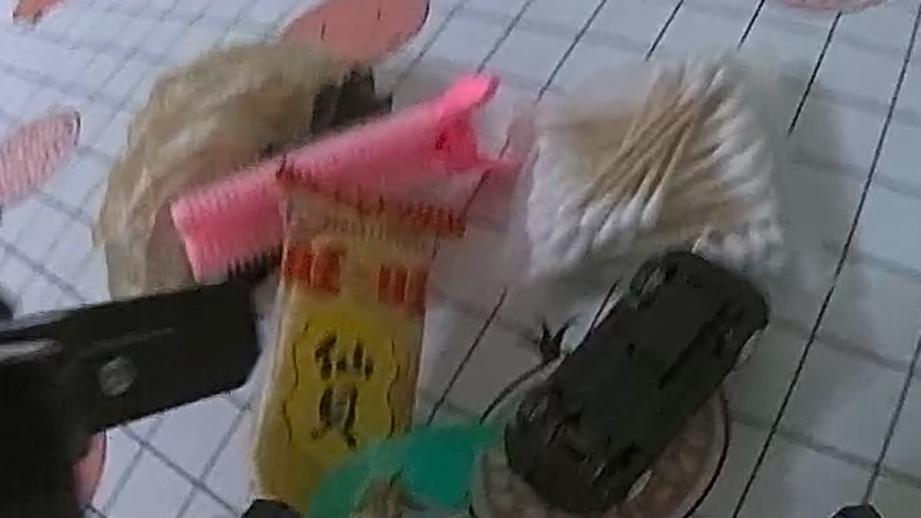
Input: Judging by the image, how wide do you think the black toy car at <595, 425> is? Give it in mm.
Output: 33 mm.
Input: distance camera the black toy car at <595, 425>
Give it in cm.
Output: 18.8 cm.
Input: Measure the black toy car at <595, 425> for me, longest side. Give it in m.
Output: 0.072 m.
